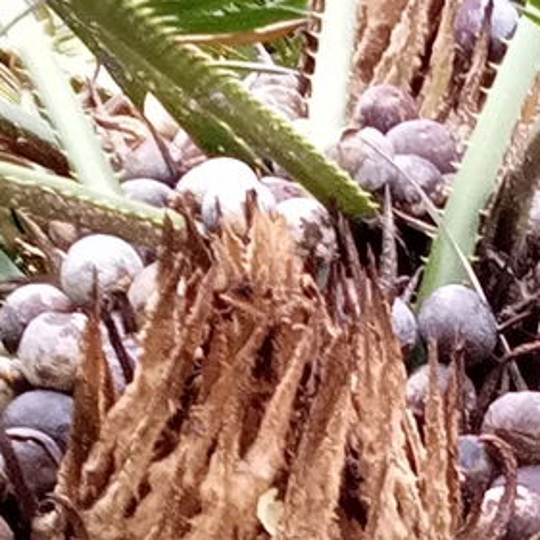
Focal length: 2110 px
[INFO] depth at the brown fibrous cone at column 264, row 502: 74 centimetres
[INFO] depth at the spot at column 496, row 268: 89 centimetres
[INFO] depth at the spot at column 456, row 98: 99 centimetres
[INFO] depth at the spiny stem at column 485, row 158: 89 centimetres
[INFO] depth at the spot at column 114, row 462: 75 centimetres
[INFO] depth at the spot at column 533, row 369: 88 centimetres
